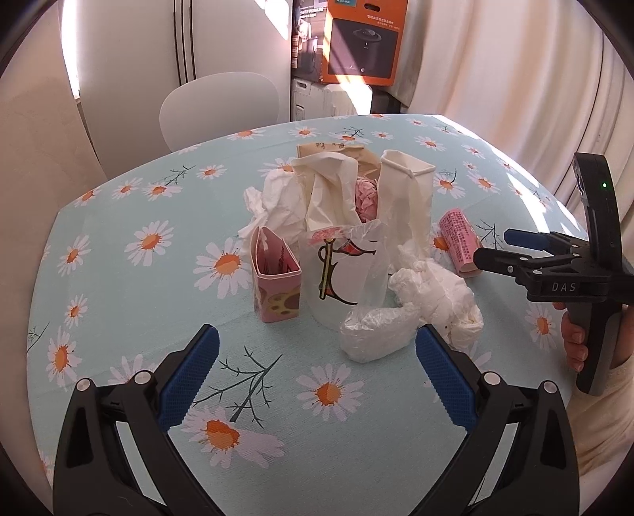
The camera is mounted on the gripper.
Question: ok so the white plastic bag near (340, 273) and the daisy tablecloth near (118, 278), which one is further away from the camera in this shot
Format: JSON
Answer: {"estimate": "daisy tablecloth"}

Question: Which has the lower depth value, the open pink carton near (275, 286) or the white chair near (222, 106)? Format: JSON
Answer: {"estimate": "open pink carton"}

